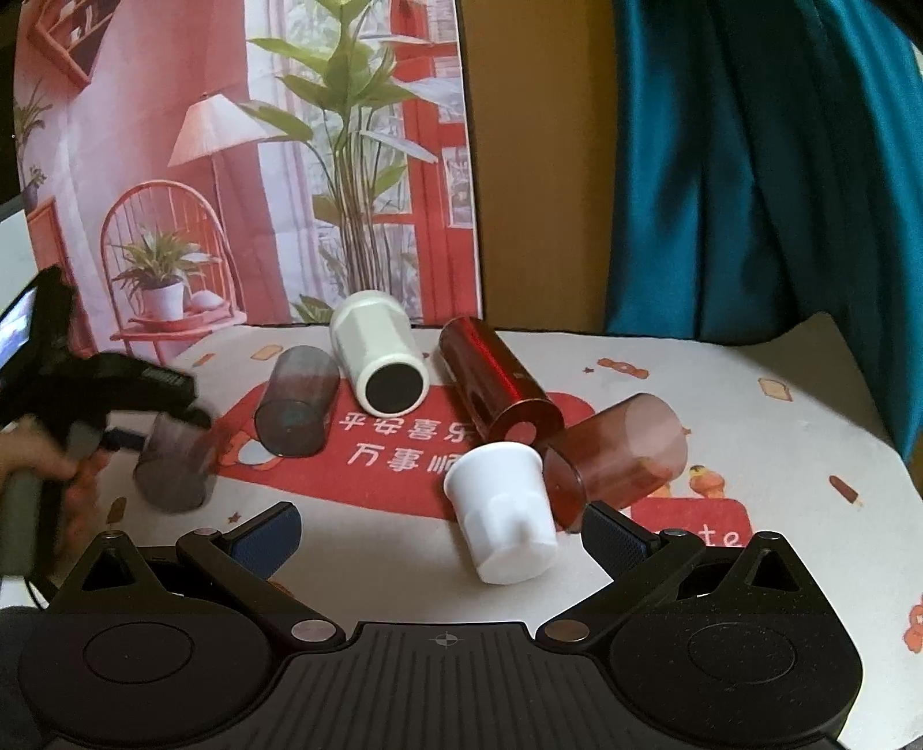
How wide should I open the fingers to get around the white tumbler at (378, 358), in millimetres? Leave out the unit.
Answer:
74
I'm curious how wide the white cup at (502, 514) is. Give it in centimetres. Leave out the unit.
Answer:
5.3
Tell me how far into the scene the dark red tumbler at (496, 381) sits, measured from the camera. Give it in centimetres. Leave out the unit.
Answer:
33.9
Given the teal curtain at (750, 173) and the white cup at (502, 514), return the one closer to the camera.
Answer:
white cup
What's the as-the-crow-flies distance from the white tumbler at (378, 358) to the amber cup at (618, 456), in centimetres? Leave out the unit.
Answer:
21.0
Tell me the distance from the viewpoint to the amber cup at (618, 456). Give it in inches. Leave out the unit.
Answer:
9.7
